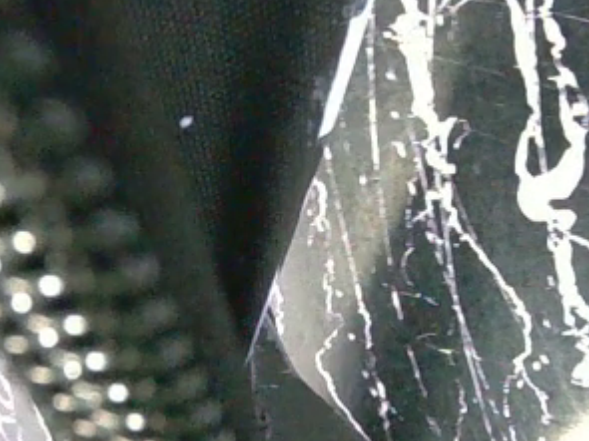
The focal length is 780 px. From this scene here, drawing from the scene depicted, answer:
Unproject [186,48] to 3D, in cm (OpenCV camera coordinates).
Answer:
(-1.3, -2.0, 9.2)

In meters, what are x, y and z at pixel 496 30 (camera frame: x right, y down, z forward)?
(0.063, -0.060, 0.252)

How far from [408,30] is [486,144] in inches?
1.84

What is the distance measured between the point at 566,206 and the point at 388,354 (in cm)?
8.6

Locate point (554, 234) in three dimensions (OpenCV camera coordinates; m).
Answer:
(0.082, 0.005, 0.254)

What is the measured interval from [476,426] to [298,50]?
212 millimetres

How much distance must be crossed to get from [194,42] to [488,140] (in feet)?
0.60

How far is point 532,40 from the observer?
247mm

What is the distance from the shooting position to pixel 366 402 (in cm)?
30.2

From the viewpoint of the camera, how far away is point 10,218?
45 mm

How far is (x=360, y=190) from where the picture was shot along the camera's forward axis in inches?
11.36

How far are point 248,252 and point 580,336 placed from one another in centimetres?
18.1

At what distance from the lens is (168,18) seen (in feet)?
0.29

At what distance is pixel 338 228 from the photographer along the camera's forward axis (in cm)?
29.7

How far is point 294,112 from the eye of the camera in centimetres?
10.4

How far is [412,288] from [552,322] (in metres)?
0.05

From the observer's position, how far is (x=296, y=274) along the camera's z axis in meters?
0.31

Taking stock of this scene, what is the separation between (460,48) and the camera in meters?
0.26
